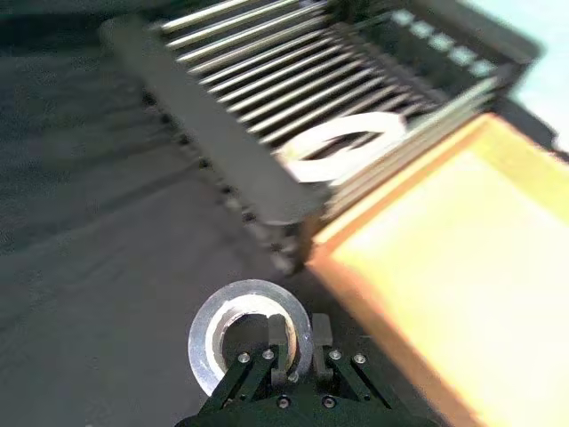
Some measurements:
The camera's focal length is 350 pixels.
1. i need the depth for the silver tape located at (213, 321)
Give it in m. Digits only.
0.182
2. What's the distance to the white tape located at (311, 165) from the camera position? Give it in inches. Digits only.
9.5
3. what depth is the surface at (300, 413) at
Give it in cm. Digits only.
11.3
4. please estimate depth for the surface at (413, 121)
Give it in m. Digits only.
0.336
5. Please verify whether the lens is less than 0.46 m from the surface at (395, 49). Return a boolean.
true
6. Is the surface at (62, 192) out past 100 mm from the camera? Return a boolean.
true
